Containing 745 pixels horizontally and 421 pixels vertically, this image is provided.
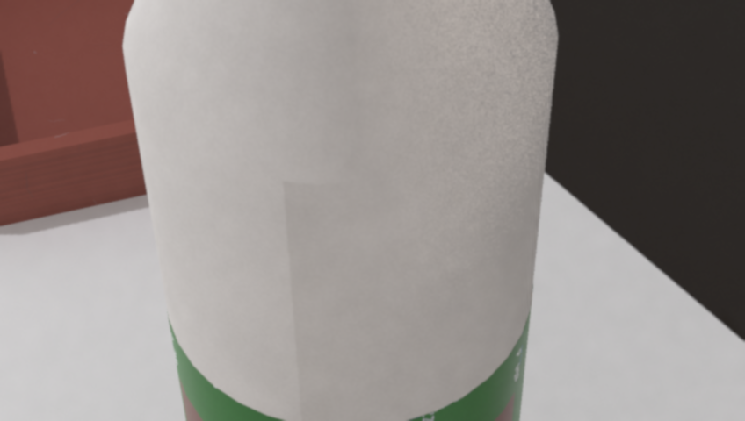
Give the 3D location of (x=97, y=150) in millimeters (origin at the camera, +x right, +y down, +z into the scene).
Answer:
(-104, -23, 576)

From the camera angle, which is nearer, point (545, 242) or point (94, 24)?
point (545, 242)

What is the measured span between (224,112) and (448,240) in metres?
0.052

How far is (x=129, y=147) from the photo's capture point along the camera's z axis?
0.580 meters

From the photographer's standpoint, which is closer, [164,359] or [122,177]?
[164,359]

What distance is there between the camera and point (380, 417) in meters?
0.333

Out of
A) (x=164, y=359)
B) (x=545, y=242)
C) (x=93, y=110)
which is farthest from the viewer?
(x=93, y=110)

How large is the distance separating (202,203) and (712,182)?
2.258 feet

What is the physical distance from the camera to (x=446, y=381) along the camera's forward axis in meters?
0.332

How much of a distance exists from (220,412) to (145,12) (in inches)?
3.98

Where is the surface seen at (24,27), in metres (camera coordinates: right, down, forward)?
(-0.153, -0.080, 0.667)

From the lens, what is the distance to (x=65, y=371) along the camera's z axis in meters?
0.540

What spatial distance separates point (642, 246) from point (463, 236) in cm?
75.5

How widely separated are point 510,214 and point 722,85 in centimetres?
61.0

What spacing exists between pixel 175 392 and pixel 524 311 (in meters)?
0.217

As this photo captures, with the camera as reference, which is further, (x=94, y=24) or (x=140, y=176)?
(x=94, y=24)

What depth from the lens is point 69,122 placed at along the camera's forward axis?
625 mm

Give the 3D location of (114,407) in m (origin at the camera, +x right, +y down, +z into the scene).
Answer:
(-0.090, 0.069, 0.529)

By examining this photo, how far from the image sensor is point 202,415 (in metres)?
0.360

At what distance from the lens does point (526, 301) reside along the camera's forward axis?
346mm

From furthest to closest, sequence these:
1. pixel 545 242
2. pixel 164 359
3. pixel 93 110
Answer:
pixel 93 110 → pixel 545 242 → pixel 164 359

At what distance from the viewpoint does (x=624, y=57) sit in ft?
3.132

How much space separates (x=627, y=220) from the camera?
103.6 centimetres
